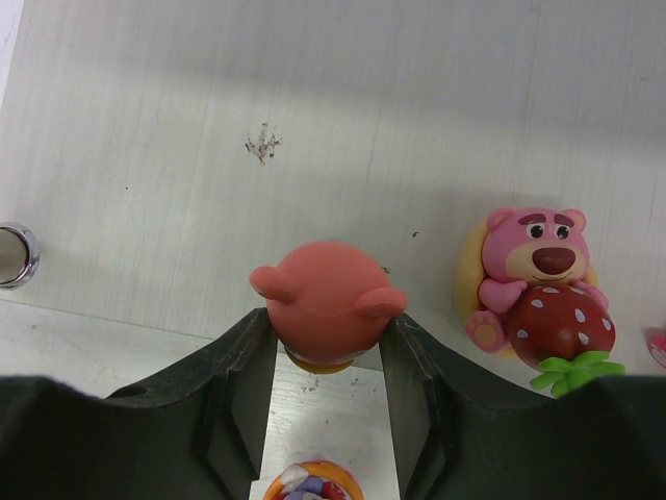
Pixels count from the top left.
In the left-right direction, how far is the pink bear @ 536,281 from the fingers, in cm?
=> 7.4 cm right
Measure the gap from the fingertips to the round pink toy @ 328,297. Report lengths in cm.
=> about 2.9 cm
